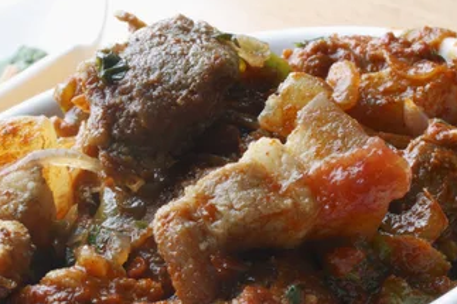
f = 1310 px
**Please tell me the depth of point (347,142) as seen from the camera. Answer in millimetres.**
274 millimetres, roughly.

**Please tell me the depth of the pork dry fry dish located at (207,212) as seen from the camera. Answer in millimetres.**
270 millimetres, roughly.

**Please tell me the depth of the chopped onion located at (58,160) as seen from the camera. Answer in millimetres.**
307 millimetres, roughly.

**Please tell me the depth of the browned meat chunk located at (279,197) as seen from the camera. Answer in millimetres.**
264 millimetres, roughly.

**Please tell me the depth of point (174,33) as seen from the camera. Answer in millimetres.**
301 millimetres, roughly.

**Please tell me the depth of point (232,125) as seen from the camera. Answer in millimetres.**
305 millimetres, roughly.

